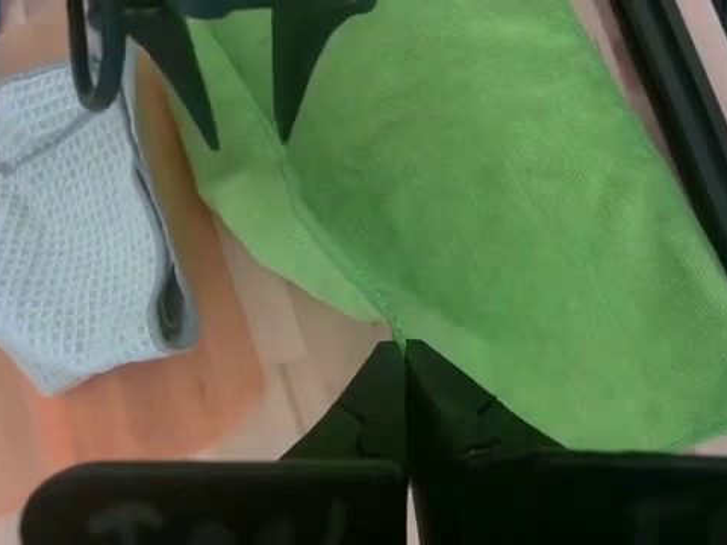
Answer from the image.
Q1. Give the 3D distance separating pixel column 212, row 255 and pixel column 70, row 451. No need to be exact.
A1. about 17 cm

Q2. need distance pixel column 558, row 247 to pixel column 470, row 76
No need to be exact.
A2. about 11 cm

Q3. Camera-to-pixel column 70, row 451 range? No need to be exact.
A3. about 32 cm

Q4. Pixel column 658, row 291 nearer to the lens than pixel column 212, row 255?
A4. yep

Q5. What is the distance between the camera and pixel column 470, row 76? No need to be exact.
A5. about 29 cm

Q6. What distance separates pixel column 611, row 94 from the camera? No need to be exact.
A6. about 27 cm

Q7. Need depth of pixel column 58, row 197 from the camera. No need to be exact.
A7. about 29 cm

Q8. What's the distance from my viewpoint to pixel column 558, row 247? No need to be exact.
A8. about 27 cm

